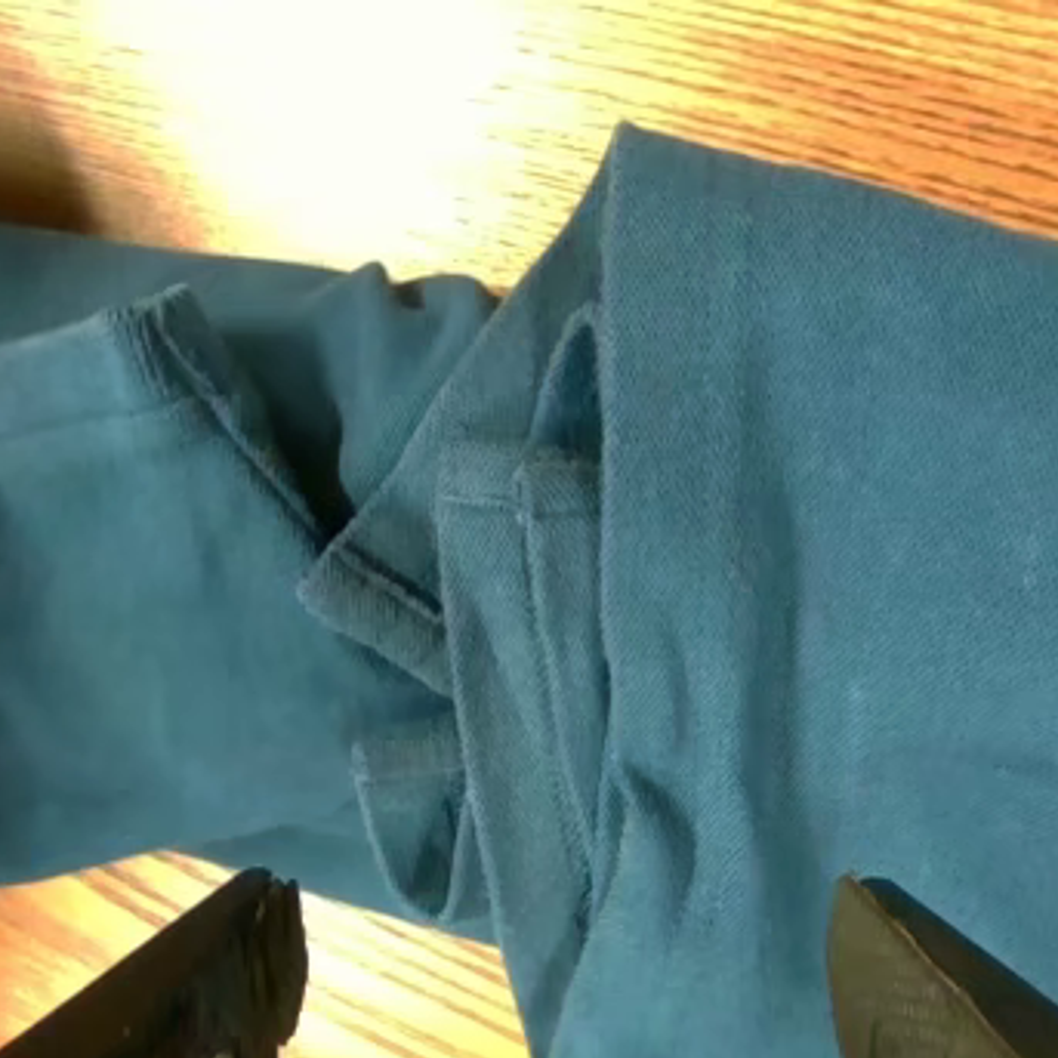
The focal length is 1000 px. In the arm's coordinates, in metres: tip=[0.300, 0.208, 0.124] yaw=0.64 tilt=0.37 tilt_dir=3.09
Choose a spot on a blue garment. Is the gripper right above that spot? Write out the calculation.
Blue garment: at (393, 581)
Spot straight below the gripper: (713, 651)
Error right in the picture ≈ -0.062 m
Error up in the picture ≈ 0.009 m
Picture right, in the arm's axes = (cos(yaw), sin(yaw)) = (cos(0.64), sin(0.64)) = (0.802, 0.597)
Picture up, in the arm's axes = (-sin(yaw), cos(yaw)) = (-0.597, 0.802)
Move = error right * picture right + error up * picture up = -0.062 * (0.802, 0.597) + 0.009 * (-0.597, 0.802) = (-0.055, -0.030) m
Goal = tip + move = (0.300, 0.208) + (-0.055, -0.030) = (0.245, 0.178) m
Distance to move = sqrt((-0.055)^2 + (-0.030)^2) = 0.063 m
Lined up (within 0.02 m)? 0.063 >= 0.02, so no
